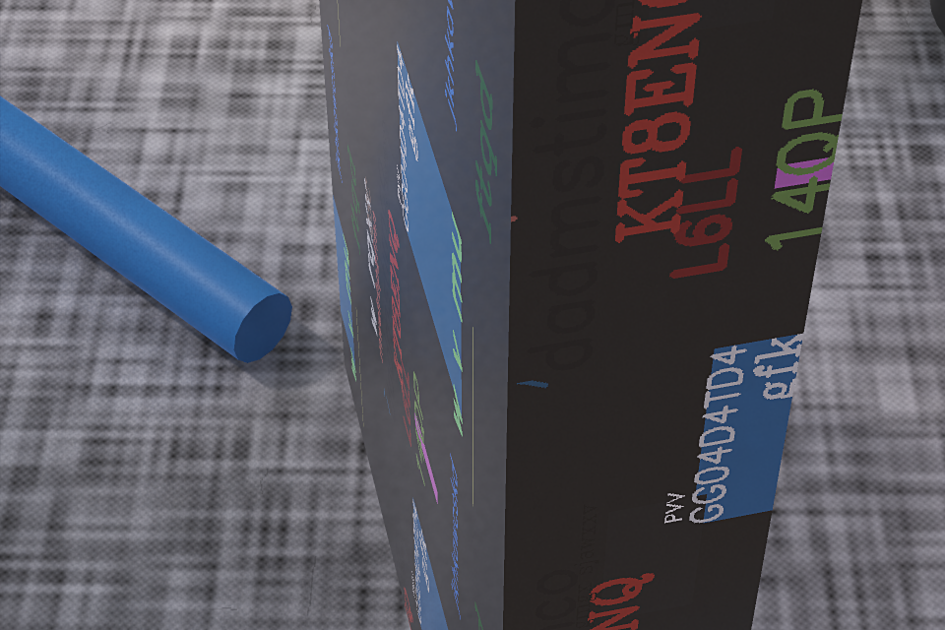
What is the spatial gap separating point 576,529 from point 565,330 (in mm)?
55

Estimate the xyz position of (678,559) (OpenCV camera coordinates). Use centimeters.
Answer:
(3.9, 4.7, 38.6)

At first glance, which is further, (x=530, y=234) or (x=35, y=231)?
(x=35, y=231)

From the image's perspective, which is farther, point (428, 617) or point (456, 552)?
point (428, 617)

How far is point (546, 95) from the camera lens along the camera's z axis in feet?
0.960

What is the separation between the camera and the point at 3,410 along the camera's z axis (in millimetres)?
622

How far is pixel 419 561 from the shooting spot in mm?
515

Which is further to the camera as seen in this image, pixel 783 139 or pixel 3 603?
pixel 3 603

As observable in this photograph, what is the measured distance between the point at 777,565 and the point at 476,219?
0.893 feet

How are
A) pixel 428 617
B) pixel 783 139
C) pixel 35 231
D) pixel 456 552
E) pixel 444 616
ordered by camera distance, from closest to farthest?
pixel 783 139 < pixel 456 552 < pixel 444 616 < pixel 428 617 < pixel 35 231

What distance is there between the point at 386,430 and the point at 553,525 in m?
0.178

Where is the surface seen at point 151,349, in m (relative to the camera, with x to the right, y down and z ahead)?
(-0.102, 0.011, 0.640)

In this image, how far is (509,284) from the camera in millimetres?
320

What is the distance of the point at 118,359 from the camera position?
2.089 feet

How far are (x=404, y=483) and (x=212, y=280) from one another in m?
0.134

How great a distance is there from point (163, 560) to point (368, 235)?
13.5 centimetres

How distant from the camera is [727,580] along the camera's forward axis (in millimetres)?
395

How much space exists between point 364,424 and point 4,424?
11.3 cm

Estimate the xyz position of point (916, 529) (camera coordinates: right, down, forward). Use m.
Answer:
(0.130, 0.063, 0.591)

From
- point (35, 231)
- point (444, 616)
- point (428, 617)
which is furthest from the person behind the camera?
point (35, 231)

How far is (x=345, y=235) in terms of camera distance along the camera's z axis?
56.5 centimetres

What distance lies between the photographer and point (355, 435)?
0.616 meters

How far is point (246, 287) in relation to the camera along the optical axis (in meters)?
0.623
